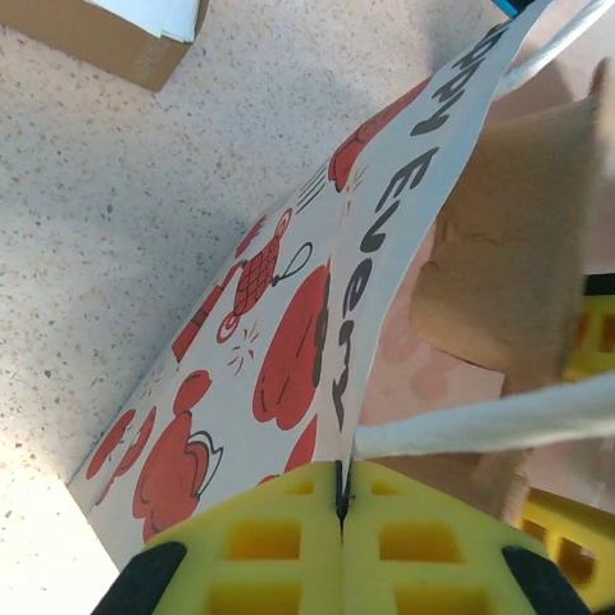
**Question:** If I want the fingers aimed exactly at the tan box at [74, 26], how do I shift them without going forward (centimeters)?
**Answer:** left by 15.3 cm; up by 8.7 cm

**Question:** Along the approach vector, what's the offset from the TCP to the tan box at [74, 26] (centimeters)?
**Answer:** approximately 24.9 cm

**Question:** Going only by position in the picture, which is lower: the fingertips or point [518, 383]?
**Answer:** the fingertips

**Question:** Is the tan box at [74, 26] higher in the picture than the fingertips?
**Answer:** yes

